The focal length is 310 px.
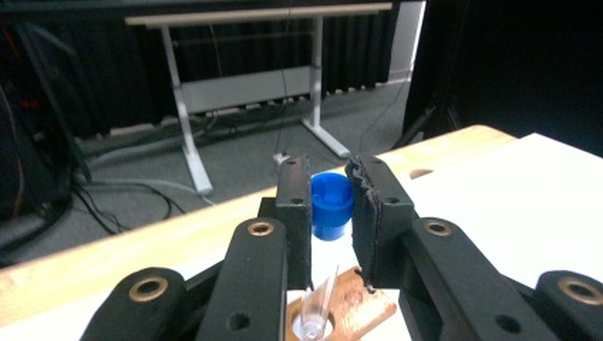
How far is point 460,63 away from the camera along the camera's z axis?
4.219ft

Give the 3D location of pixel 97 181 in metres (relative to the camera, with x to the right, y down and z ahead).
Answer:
(-0.950, 0.051, 1.434)

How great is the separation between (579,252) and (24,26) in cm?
140.8

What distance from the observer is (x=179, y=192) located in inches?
54.82

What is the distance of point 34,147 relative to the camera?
42.45 inches

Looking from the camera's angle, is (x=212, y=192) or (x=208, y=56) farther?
(x=208, y=56)

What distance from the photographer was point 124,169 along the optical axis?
60.78 inches

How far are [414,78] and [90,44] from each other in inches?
63.95

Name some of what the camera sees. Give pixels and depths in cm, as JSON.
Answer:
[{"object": "blue-capped tube", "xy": [332, 205], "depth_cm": 8.9}]

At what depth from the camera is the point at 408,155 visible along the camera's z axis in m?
0.510

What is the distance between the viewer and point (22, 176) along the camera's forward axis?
3.468ft

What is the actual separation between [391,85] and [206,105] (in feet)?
5.460

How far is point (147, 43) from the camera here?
66.55 inches

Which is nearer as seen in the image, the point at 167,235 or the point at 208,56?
the point at 167,235

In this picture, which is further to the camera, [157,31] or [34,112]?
[157,31]

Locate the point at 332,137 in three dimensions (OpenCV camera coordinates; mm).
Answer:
(180, -188, 1749)

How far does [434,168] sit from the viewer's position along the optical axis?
1.562ft

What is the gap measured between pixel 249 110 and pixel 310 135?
0.564 meters
